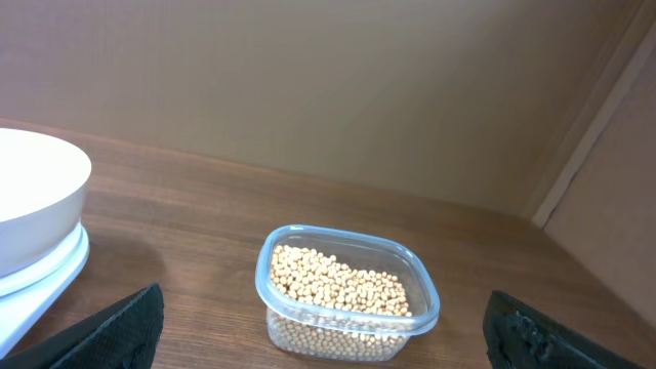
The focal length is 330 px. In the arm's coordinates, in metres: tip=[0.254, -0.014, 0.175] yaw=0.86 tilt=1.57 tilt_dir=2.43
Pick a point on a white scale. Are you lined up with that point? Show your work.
White scale: at (35, 285)
Spot straight below the gripper: below the picture
Offset right in the picture ~ -0.198 m
Offset up in the picture ~ 0.130 m
Picture right, in the arm's axes = (cos(yaw), sin(yaw)) = (cos(0.86), sin(0.86)) = (0.652, 0.758)
Picture up, in the arm's axes = (-sin(yaw), cos(yaw)) = (-0.758, 0.652)
Move = offset right * picture right + offset up * picture up = -0.198 * (0.652, 0.758) + 0.130 * (-0.758, 0.652) = (-0.228, -0.065) m
Target = tip + move = (0.254, -0.014) + (-0.228, -0.065) = (0.026, -0.079) m
Distance to move = sqrt((-0.228)**2 + (-0.065)**2) = 0.237 m
Lined up (within 0.02 m)? 0.237 >= 0.02, so no
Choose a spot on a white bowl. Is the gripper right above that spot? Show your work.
White bowl: at (44, 164)
Spot straight below the gripper: below the picture
Offset right in the picture ~ -0.258 m
Offset up in the picture ~ 0.228 m
Picture right, in the arm's axes = (cos(yaw), sin(yaw)) = (cos(0.86), sin(0.86)) = (0.652, 0.758)
Picture up, in the arm's axes = (-sin(yaw), cos(yaw)) = (-0.758, 0.652)
Move = offset right * picture right + offset up * picture up = -0.258 * (0.652, 0.758) + 0.228 * (-0.758, 0.652) = (-0.341, -0.047) m
Target = tip + move = (0.254, -0.014) + (-0.341, -0.047) = (-0.087, -0.061) m
Distance to move = sqrt((-0.341)**2 + (-0.047)**2) = 0.344 m
Lined up (within 0.02 m)? 0.344 >= 0.02, so no
